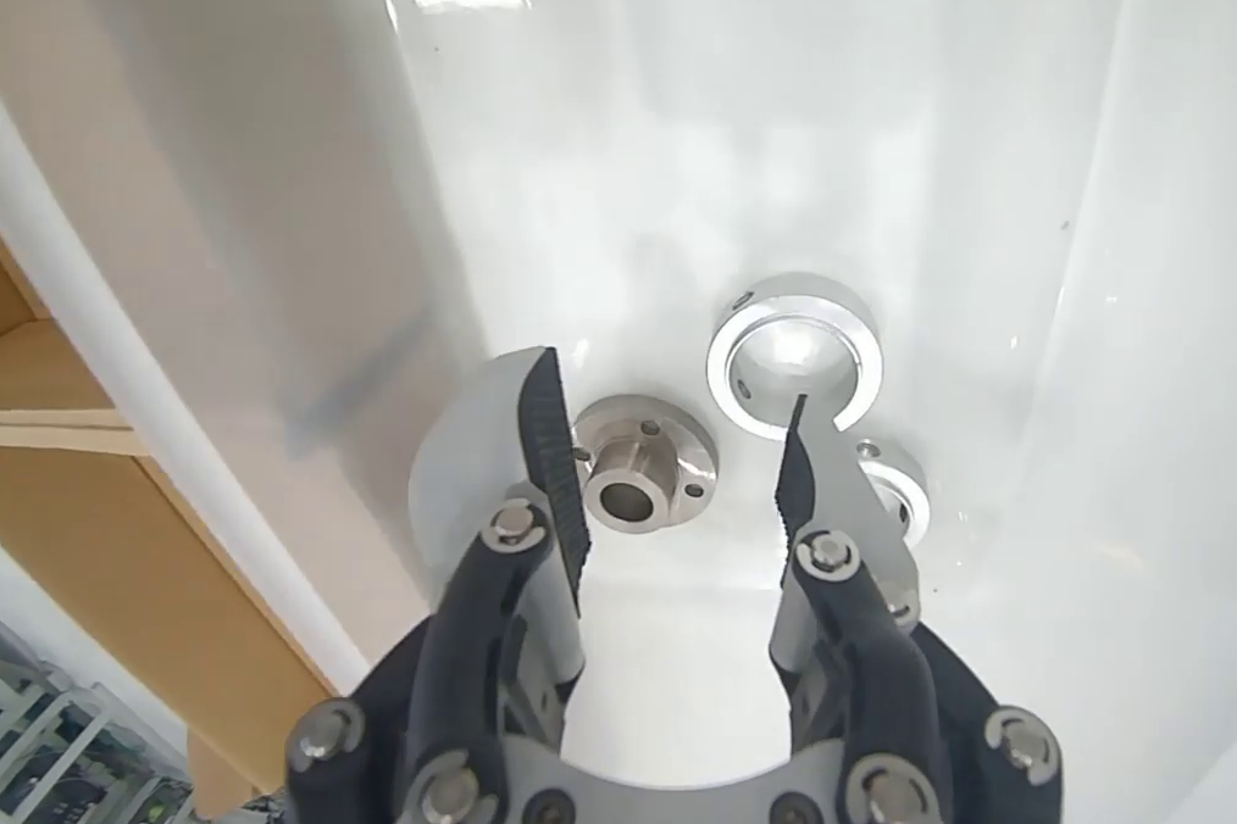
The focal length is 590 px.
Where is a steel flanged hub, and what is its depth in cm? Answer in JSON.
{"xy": [642, 480], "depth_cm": 18.7}
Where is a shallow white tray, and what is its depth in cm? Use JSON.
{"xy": [767, 66], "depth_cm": 13.5}
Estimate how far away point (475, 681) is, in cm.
7.1
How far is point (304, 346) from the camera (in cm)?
12.9
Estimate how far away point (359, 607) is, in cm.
14.4
